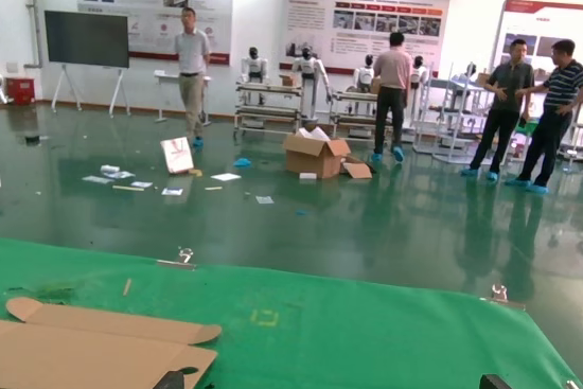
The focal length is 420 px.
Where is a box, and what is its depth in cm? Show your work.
Position in the image: (318, 156)
Endpoints: (286, 153), (340, 159)
Size in the image = √((340 − 286)² + (159 − 153)²) = 54 px
True size ≈ 58.4 cm
Distance from the camera = focal length × true size ÷ size in the image = 420 × 58.4 ÷ 54 = 454.2 cm
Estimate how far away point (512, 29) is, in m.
5.179
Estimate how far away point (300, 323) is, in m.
0.627
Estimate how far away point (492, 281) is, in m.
2.332
